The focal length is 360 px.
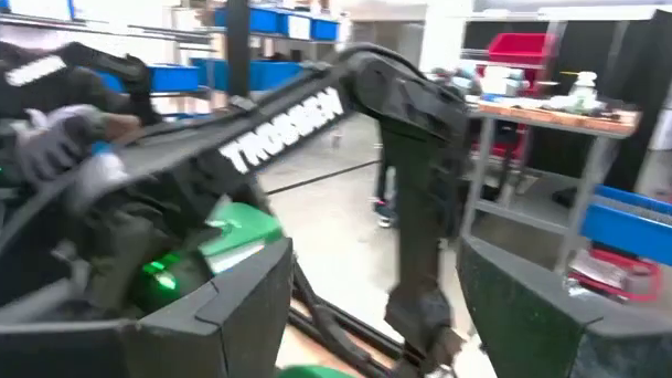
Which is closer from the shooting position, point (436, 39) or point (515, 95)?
point (515, 95)

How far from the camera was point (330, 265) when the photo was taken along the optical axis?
2.109 m

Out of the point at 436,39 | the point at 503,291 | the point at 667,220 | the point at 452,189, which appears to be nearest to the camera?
the point at 503,291

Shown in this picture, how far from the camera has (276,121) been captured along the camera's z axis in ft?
0.787

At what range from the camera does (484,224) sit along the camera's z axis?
106.59 inches

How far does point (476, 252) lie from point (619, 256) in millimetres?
2419

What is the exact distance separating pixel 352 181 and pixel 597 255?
2.077 meters

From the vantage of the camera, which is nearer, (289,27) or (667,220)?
(667,220)

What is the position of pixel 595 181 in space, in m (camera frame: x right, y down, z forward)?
(1.327, -0.037, 1.778)

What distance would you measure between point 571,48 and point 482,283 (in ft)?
14.069

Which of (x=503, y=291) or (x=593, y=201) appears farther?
(x=593, y=201)

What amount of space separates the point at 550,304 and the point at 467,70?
2.410 m

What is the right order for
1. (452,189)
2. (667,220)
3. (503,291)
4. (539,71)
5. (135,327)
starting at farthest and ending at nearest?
1. (539,71)
2. (667,220)
3. (452,189)
4. (503,291)
5. (135,327)

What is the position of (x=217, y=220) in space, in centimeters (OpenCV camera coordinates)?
(-17.2, 4.6, 51.7)

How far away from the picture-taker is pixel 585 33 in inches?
132.02

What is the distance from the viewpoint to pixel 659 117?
9.294 ft

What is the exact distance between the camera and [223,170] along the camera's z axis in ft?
0.741

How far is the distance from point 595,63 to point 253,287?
422.5 centimetres

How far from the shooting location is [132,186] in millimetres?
196

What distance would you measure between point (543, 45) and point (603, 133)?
2.266 metres

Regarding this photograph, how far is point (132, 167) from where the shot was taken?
8.09 inches

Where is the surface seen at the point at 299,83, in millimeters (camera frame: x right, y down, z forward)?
(-27, -78, 261)

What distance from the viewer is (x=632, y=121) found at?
1761 millimetres
